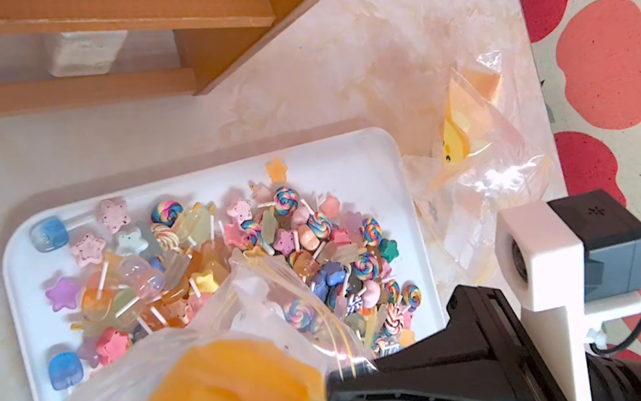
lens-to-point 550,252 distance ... 18 cm
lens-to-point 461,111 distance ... 47 cm
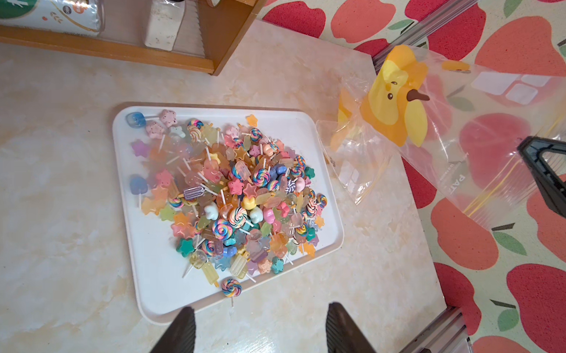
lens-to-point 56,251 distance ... 24 cm
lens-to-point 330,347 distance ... 9 cm
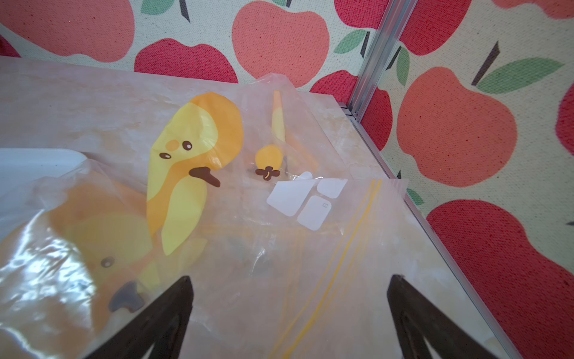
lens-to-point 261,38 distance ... 38 cm
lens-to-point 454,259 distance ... 29 cm
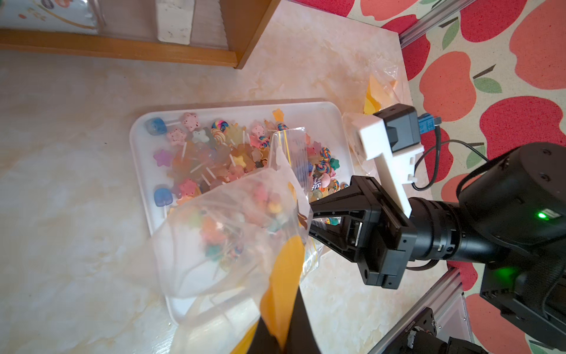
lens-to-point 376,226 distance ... 19 cm
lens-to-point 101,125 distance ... 24 cm
